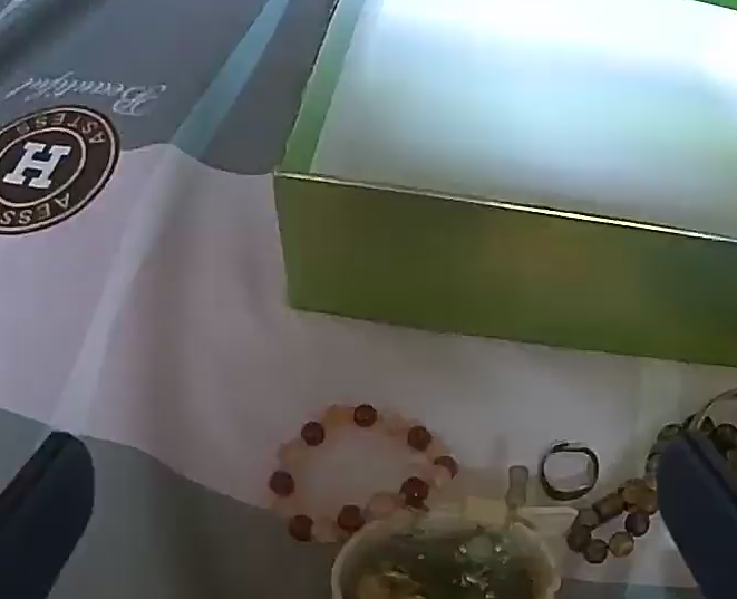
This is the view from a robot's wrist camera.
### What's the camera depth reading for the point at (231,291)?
Approximately 25.5cm

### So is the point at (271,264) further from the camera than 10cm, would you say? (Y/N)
Y

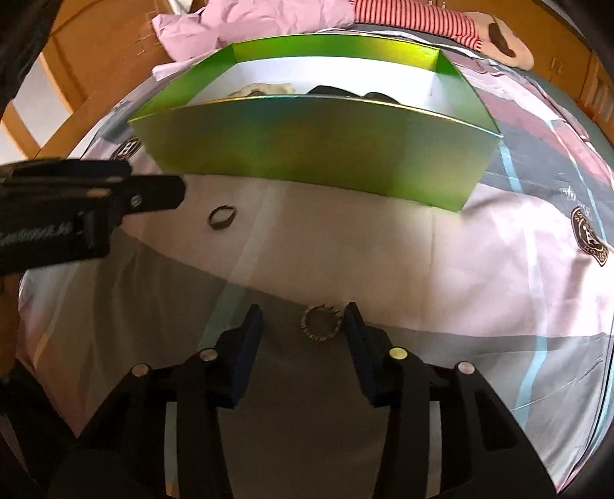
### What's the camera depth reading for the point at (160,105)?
Approximately 16.9cm

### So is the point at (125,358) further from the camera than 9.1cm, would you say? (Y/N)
Y

